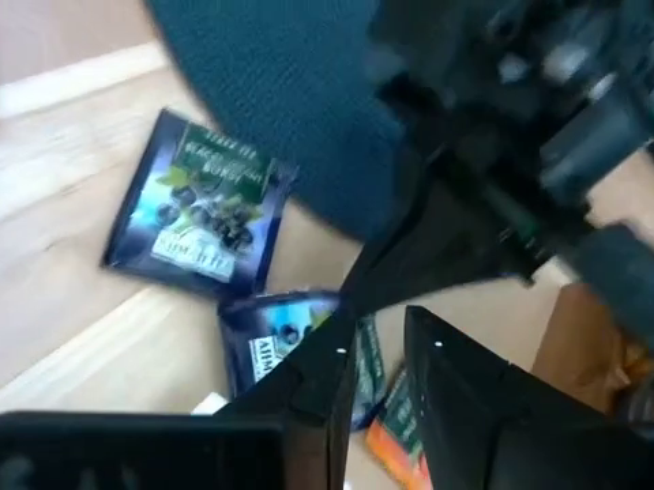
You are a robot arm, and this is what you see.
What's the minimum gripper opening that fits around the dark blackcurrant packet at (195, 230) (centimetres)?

Around 6.4 centimetres, I'd say.

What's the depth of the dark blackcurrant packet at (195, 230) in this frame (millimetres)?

The depth is 183 millimetres.

